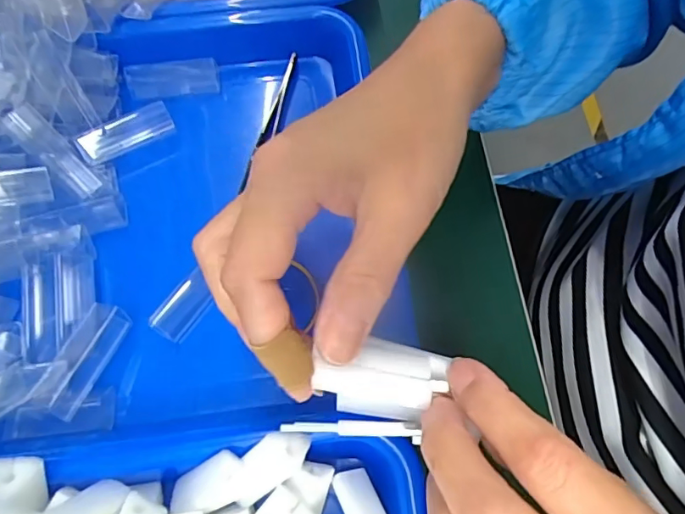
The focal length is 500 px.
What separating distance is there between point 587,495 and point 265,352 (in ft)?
0.34

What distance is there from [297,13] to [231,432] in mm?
243

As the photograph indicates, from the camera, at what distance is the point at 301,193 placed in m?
0.17

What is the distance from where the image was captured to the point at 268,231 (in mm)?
168

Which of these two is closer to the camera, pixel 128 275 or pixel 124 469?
pixel 124 469

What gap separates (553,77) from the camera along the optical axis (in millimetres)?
238

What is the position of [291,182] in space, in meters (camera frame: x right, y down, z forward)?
(-0.017, -0.025, 0.168)

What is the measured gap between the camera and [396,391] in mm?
185

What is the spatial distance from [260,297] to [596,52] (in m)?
0.18

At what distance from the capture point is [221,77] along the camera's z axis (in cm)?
31.9

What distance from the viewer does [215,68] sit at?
31.4cm

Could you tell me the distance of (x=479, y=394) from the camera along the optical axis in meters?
0.17

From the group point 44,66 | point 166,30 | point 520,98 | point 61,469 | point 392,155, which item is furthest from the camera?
point 166,30

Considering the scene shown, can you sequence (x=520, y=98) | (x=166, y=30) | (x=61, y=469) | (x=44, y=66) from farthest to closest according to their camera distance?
1. (x=166, y=30)
2. (x=44, y=66)
3. (x=520, y=98)
4. (x=61, y=469)

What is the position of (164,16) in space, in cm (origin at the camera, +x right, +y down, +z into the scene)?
(-10.6, -14.4, 30.2)

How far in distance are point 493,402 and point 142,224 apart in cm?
21.2

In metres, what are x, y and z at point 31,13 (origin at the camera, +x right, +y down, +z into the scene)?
(-0.158, -0.124, 0.256)

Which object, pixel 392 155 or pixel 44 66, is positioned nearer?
pixel 392 155

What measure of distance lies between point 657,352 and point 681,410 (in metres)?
0.03

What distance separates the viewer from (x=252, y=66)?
320 mm

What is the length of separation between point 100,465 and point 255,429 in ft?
0.22

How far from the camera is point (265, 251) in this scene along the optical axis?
16.7cm

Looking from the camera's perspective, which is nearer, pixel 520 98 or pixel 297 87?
pixel 520 98
